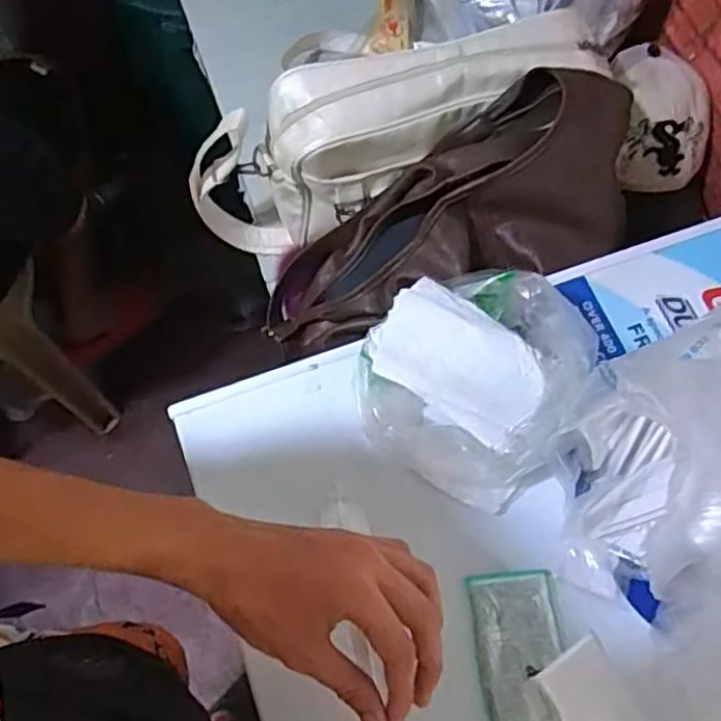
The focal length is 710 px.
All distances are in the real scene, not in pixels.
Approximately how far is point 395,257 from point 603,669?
369 mm

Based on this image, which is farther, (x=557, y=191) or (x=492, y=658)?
(x=557, y=191)

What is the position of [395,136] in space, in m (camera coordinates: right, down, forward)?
(0.030, -0.194, 0.616)

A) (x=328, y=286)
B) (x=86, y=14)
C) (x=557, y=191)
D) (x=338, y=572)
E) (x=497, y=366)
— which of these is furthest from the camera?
(x=86, y=14)

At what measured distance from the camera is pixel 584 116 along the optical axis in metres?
0.555

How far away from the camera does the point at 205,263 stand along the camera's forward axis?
158.7 cm

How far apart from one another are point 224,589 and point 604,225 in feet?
1.477

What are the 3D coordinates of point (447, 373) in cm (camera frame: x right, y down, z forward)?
(6.5, 1.0, 53.0)

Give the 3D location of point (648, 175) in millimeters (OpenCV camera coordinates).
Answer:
(306, -197, 755)

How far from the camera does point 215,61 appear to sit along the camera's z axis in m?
0.896

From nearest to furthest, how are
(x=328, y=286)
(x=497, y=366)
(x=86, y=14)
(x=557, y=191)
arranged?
(x=497, y=366)
(x=557, y=191)
(x=328, y=286)
(x=86, y=14)

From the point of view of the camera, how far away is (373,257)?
66.5 cm

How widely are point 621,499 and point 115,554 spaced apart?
0.324 metres

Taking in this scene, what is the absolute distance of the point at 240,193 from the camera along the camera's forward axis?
0.831 meters

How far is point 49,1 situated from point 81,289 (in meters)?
0.609

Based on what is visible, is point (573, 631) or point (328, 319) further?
point (328, 319)

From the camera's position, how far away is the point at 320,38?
866mm

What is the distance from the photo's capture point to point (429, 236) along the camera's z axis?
62.1 cm

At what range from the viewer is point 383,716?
389 mm

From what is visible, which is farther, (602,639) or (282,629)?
(602,639)

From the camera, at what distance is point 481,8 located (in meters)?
0.721

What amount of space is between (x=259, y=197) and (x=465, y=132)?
0.960ft

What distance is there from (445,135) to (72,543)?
0.457 m
